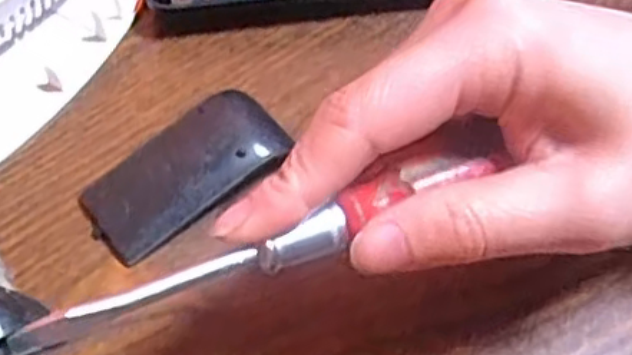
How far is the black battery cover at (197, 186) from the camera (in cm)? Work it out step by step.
Edges: (94, 236), (267, 112)
True span: about 7.0 cm
Span in pixels = sqrt((267 - 94)^2 + (236 - 112)^2) = 213 px
Focal length: about 850 px
Distance = focal length * true span / span in pixels = 850 * 7.0 / 213 = 27.9 cm
